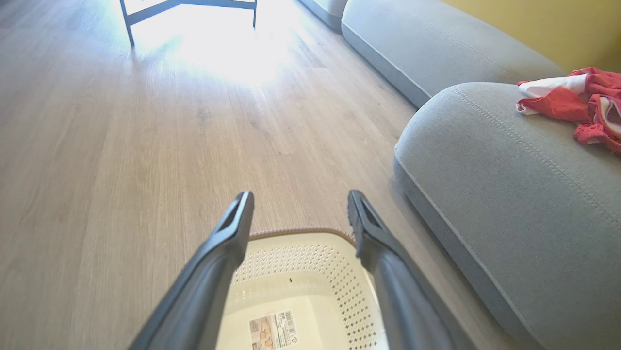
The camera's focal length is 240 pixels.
<question>Find any seat. Give the pixel, then the depth in mm.</question>
<answer>(x=509, y=204), 415mm</answer>
<question>For this image, determine the depth of point (x=117, y=241). No need to be exact.</question>
<answer>480mm</answer>
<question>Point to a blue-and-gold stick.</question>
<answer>not found</answer>
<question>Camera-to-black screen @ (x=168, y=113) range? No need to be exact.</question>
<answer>black screen not visible</answer>
<question>How far back from the lens is point (x=168, y=227)? No need to be exact.</question>
<answer>523mm</answer>
